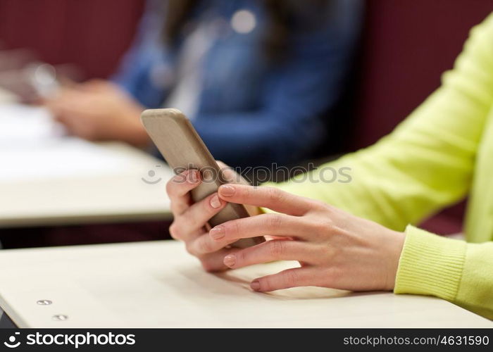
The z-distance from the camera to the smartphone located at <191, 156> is 87 centimetres.
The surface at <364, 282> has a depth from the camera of 88 centimetres.
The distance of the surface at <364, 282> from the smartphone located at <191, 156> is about 17 centimetres.
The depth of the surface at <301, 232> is 87 centimetres.
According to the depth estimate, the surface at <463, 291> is 89 centimetres from the camera.
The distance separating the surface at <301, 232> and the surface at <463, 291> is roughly 14 centimetres.
